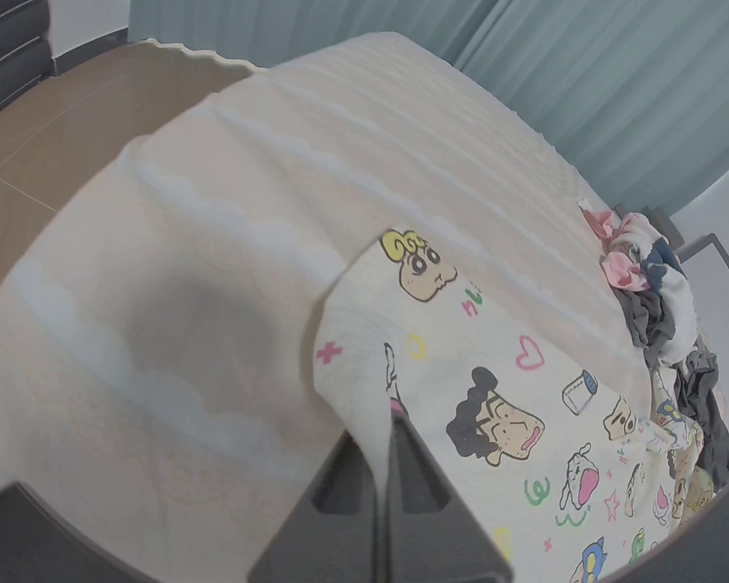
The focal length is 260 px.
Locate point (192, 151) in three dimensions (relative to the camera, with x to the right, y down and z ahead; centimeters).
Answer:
(-9.9, -7.8, 12.2)

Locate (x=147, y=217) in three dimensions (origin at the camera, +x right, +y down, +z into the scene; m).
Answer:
(-0.098, -0.031, 0.095)

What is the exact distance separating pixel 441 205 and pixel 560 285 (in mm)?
148

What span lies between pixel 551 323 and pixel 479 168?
18.4cm

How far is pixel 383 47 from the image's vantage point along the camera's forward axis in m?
0.421

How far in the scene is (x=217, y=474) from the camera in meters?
0.068

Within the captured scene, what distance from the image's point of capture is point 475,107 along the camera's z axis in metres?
0.433

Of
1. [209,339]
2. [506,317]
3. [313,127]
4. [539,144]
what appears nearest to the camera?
[209,339]

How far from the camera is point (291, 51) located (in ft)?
2.905

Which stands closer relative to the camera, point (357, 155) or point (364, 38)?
point (357, 155)

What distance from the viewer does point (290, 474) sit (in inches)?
3.03

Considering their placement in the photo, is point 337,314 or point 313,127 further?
point 313,127

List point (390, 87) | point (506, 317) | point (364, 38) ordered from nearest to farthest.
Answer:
point (506, 317), point (390, 87), point (364, 38)

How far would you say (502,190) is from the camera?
0.839 feet

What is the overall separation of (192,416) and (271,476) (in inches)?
1.26

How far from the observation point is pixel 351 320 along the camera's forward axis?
0.102 m

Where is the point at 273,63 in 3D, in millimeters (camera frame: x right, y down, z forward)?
(-451, -1069, 946)

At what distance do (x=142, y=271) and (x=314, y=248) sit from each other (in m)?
0.074

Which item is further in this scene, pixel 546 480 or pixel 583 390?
pixel 583 390

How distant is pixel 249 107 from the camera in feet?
0.515

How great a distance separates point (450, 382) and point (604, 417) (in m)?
0.149

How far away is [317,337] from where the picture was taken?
0.100 metres

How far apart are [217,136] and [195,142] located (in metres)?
0.014
